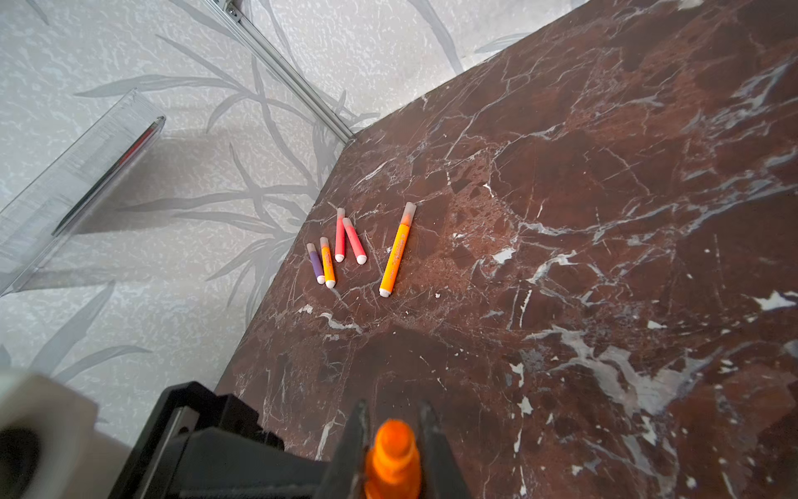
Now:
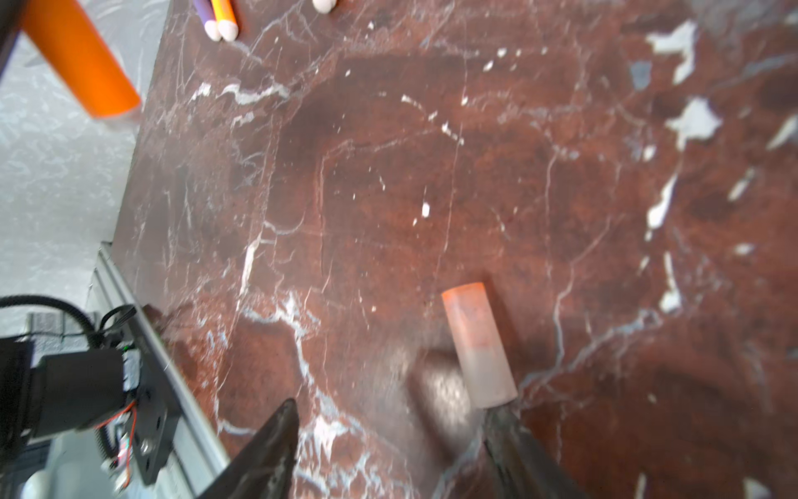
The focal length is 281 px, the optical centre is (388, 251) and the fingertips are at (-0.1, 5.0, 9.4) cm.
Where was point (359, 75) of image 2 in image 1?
[400, 336]
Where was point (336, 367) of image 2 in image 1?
out of view
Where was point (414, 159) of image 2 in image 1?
[424, 392]
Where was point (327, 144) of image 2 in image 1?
[381, 370]
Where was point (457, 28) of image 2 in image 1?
[444, 330]
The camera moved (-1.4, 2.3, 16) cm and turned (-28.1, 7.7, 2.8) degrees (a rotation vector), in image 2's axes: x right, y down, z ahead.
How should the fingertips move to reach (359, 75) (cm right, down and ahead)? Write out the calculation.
Match in image 1: (400, 336)
Lens distortion: small, but non-square pixels can throw off triangulation
Estimated depth ~ 15.7 cm
Right of the camera ~ -1.6 cm
Down from the camera ~ -9.2 cm
From the fingertips = (right, down, depth) - fingertips = (-1.6, -9.2, 15.7) - (-0.1, 5.0, 9.4) = (-1.5, -14.2, 6.3) cm
Would closing now pinch that exact spot? no
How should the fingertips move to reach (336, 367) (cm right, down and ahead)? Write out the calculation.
Match in image 1: out of view, so can't triangulate
Estimated depth ~ 14.0 cm
Right of the camera ~ -2.6 cm
Down from the camera ~ 5.4 cm
From the fingertips = (right, down, depth) - fingertips = (-2.6, 5.4, 14.0) - (-0.1, 5.0, 9.4) = (-2.5, 0.4, 4.6) cm
Would closing now pinch that exact spot? no
